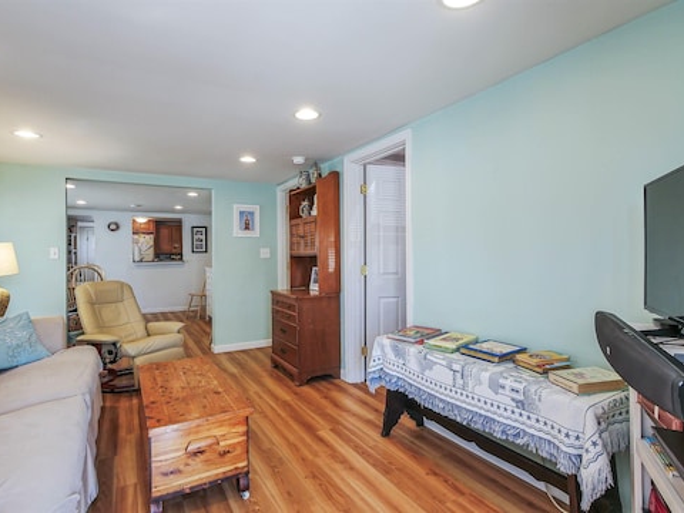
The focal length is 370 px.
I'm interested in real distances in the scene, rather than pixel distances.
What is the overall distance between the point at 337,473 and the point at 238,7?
2.24 metres

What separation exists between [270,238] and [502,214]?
11.2 feet

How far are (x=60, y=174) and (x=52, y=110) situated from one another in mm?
1882

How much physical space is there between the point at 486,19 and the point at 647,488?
1784 millimetres

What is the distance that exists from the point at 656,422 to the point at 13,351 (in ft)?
10.8

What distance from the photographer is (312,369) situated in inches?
138

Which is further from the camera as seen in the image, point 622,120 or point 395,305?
point 395,305

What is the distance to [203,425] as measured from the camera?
1.73 m

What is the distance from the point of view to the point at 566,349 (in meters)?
1.82

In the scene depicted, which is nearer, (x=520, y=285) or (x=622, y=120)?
(x=622, y=120)

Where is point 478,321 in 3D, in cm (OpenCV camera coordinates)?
(81, 39, 227)

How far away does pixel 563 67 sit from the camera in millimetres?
1818

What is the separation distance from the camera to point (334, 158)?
367 cm

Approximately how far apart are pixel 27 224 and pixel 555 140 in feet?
15.2

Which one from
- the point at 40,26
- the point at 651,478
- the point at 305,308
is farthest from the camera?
the point at 305,308

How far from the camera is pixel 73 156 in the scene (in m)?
3.37

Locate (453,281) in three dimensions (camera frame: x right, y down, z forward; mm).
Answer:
(708, 159, 2419)

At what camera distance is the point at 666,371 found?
83 centimetres

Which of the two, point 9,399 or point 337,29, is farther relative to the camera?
point 9,399

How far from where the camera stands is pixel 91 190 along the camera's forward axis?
17.0 ft

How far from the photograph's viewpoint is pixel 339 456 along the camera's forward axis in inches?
87.9

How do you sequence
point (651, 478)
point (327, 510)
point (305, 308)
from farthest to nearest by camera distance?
point (305, 308)
point (327, 510)
point (651, 478)

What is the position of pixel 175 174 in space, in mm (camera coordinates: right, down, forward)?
(-1930, -949, 4270)
